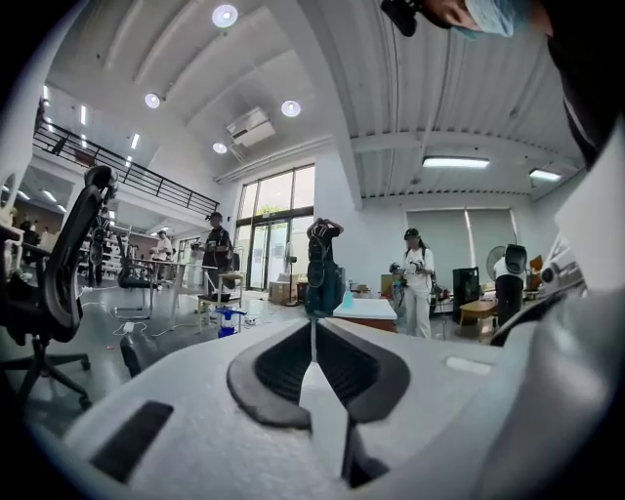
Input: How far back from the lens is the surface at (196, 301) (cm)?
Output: 251.3
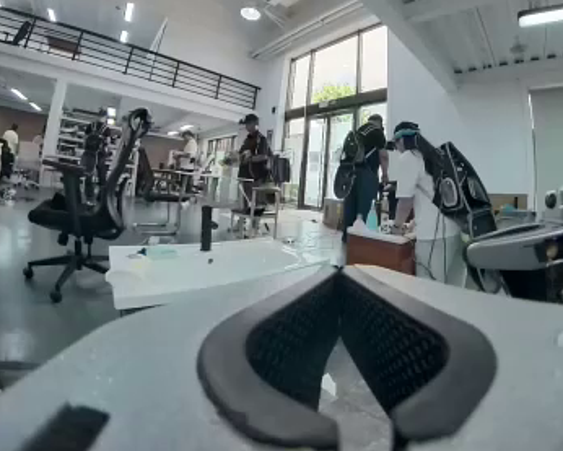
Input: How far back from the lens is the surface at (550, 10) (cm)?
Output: 68.2
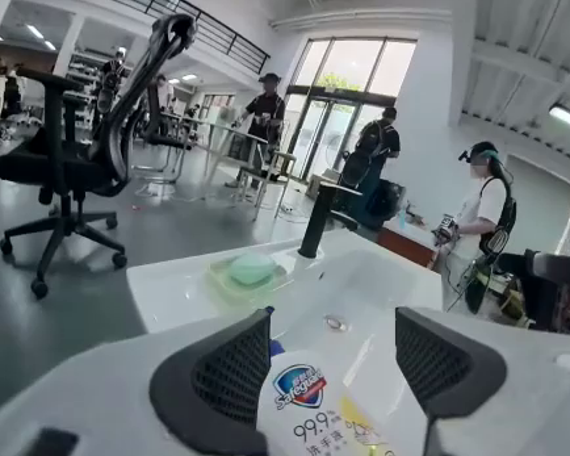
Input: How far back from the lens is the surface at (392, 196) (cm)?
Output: 292.1
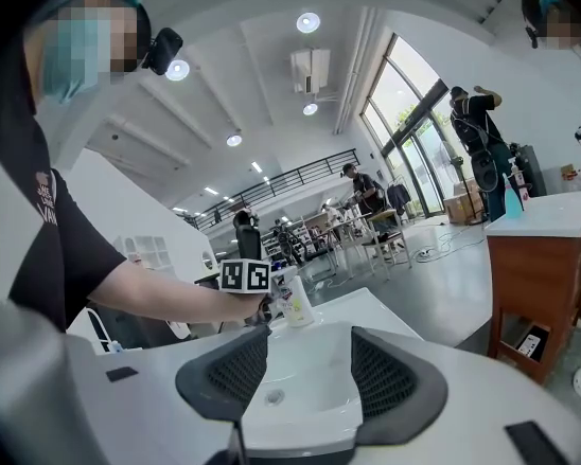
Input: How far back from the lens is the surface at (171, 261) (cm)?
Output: 284.6
